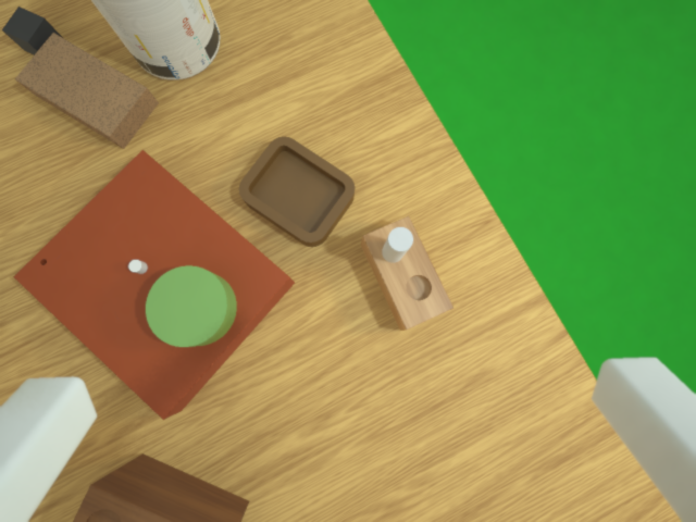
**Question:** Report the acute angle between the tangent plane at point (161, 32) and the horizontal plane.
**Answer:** ~90°.

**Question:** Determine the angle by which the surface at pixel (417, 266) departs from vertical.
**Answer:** ~90°.

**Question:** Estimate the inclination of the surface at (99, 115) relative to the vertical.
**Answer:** ~90°.

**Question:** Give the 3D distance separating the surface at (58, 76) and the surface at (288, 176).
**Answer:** ~19 cm.

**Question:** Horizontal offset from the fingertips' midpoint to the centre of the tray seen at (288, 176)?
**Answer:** ~13 cm.

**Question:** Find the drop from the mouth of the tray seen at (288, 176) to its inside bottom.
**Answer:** ~1 cm.

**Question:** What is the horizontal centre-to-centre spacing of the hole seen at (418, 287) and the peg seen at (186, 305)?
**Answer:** ~15 cm.

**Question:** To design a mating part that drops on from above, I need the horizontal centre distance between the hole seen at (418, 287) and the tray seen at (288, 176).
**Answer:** ~12 cm.

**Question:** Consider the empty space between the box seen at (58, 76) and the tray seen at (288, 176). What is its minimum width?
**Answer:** ~10 cm.

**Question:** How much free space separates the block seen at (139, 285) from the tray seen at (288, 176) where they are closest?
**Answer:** ~2 cm.

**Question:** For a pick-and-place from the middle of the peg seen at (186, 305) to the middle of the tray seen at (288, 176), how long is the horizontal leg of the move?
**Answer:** ~11 cm.

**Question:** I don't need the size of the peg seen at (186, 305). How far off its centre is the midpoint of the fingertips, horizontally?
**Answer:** ~10 cm.

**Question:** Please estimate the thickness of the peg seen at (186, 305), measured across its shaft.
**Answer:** ~5 cm.

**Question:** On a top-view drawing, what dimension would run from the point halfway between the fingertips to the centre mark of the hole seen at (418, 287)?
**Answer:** ~7 cm.

